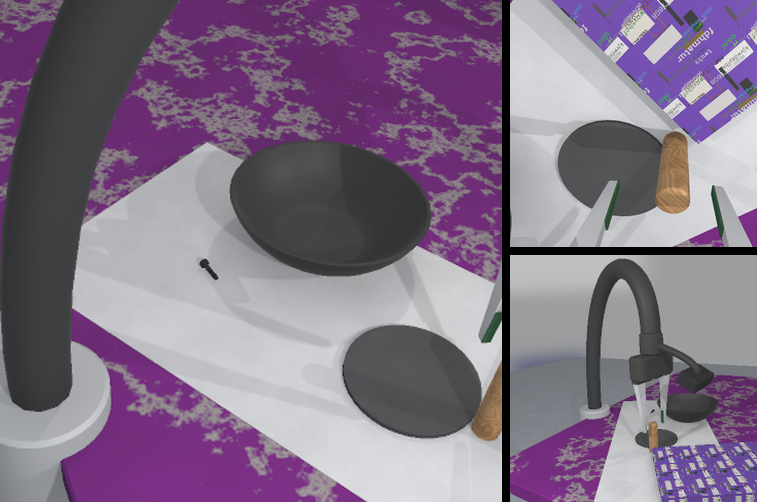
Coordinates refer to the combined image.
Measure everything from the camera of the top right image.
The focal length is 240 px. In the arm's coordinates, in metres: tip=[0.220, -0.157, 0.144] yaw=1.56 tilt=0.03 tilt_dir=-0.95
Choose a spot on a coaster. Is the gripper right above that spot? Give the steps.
Coaster: at (612, 160)
Where the gripper would land: (669, 141)
Error right in the image: about -0.047 m
Error up in the image: about -0.020 m
Image right, in the arm's axes = (cos(yaw), sin(yaw)) = (cos(1.56), sin(1.56)) = (0.011, 1.000)
Image up, in the arm's axes = (-sin(yaw), cos(yaw)) = (-1.000, 0.011)
Move = error right * image right + error up * image up = -0.047 * (0.011, 1.000) + (-0.020) * (-1.000, 0.011) = (0.019, -0.047) m
New position = tip + move = (0.220, -0.157) + (0.019, -0.047) = (0.239, -0.204) m
Length of the move = sqrt(0.019^2 + (-0.047)^2) = 0.051 m
Lined up (within 0.02 m)? 0.051 >= 0.02, so no
